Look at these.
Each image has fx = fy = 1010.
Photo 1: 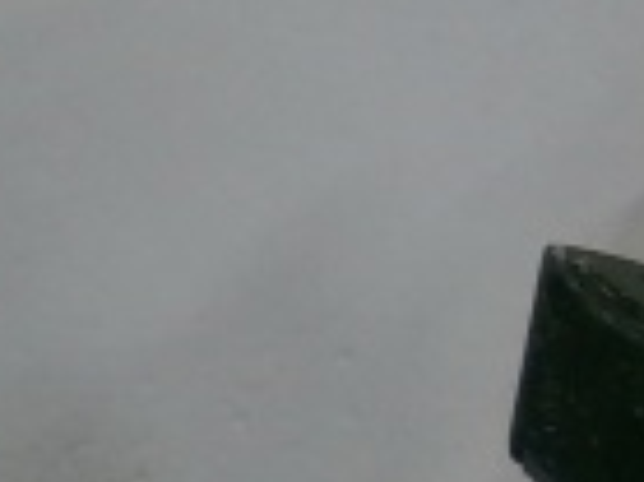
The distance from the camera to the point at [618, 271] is 10.3 centimetres.
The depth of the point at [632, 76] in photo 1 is 19.7 centimetres.
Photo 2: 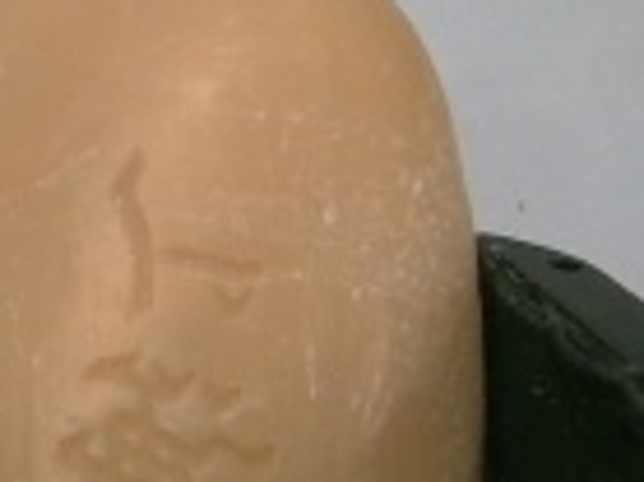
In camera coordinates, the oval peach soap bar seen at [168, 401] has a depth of 7.5 centimetres.
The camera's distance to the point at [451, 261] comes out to 9.3 centimetres.
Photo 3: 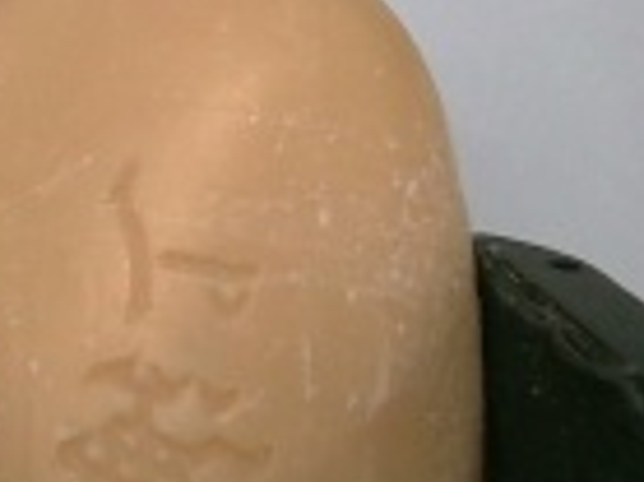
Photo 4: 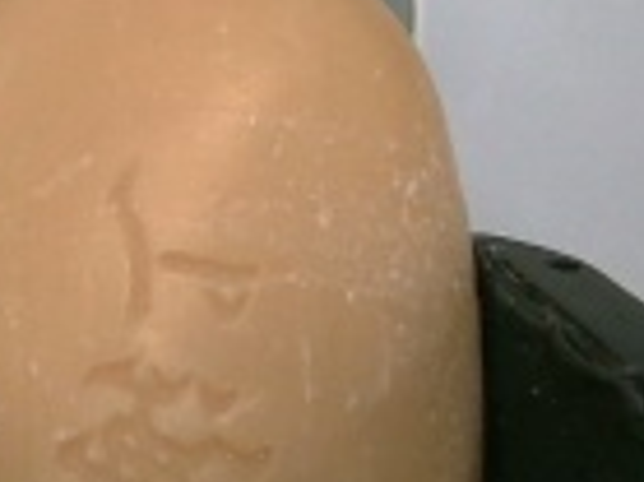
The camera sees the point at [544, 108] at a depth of 21.9 centimetres.
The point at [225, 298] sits 7.7 centimetres from the camera.
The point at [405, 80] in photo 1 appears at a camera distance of 18.5 centimetres.
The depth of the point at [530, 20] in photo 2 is 21.4 centimetres.
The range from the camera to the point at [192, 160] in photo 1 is 16.7 centimetres.
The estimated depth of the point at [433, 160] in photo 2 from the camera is 9.4 centimetres.
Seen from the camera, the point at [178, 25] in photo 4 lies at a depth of 8.6 centimetres.
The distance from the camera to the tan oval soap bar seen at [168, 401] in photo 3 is 7.4 centimetres.
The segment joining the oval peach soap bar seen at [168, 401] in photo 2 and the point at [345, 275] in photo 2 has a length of 1.8 centimetres.
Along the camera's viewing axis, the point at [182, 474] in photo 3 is 7.4 centimetres out.
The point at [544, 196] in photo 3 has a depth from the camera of 22.4 centimetres.
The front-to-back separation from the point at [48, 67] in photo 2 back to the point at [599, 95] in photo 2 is 12.8 centimetres.
